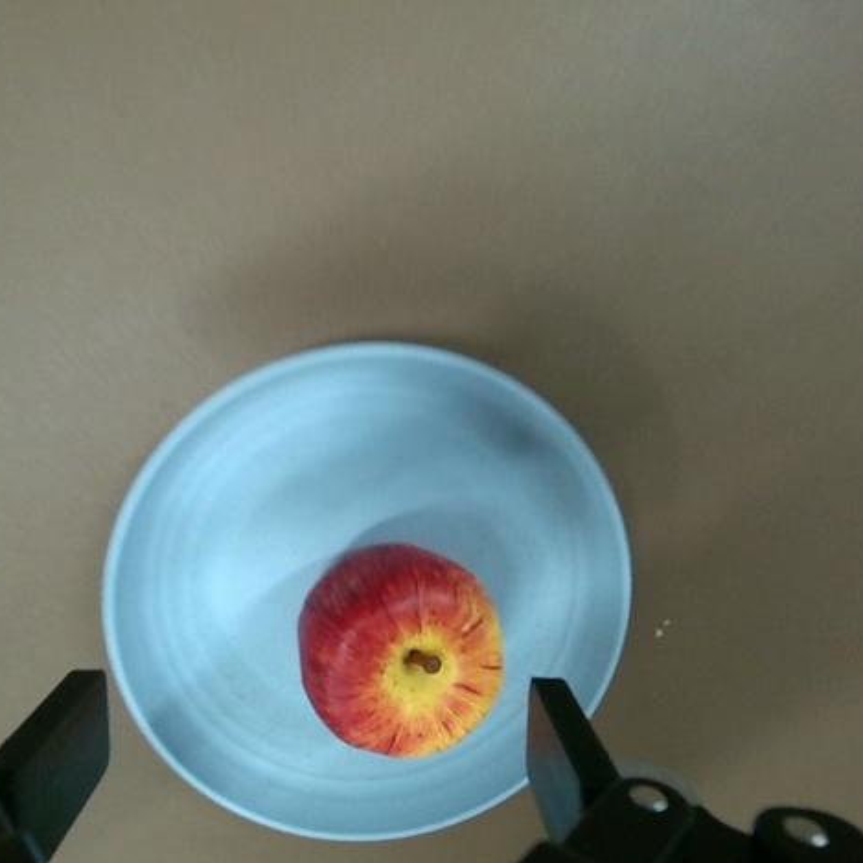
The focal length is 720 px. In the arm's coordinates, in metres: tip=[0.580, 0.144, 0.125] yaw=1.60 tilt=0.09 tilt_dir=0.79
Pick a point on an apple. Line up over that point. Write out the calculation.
Apple: pixel (398, 624)
Spot straight below the gripper: (319, 595)
Gap right in the image ≈ 0.026 m
Gap up in the image ≈ -0.006 m
Image right, in the arm's axes = (cos(yaw), sin(yaw)) = (cos(1.60), sin(1.60)) = (-0.029, 1.000)
Image up, in the arm's axes = (-sin(yaw), cos(yaw)) = (-1.000, -0.029)
Move = gap right * image right + gap up * image up = 0.026 * (-0.029, 1.000) + (-0.006) * (-1.000, -0.029) = (0.005, 0.026) m
New position = tip + move = (0.580, 0.144) + (0.005, 0.026) = (0.585, 0.170) m
Length of the move = sqrt(0.005^2 + 0.026^2) = 0.026 m
Already lined up (within 0.02 m)? 0.026 >= 0.02, so no
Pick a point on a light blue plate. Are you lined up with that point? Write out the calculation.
Light blue plate: pixel (348, 446)
Spot straight below the gripper: (319, 595)
Gap right in the image ≈ 0.012 m
Gap up in the image ≈ 0.046 m
Image right, in the arm's axes = (cos(yaw), sin(yaw)) = (cos(1.60), sin(1.60)) = (-0.029, 1.000)
Image up, in the arm's axes = (-sin(yaw), cos(yaw)) = (-1.000, -0.029)
Move = gap right * image right + gap up * image up = 0.012 * (-0.029, 1.000) + 0.046 * (-1.000, -0.029) = (-0.046, 0.011) m
New position = tip + move = (0.580, 0.144) + (-0.046, 0.011) = (0.534, 0.155) m
Length of the move = sqrt((-0.046)^2 + 0.011^2) = 0.047 m
Lined up (within 0.02 m)? 0.047 >= 0.02, so no
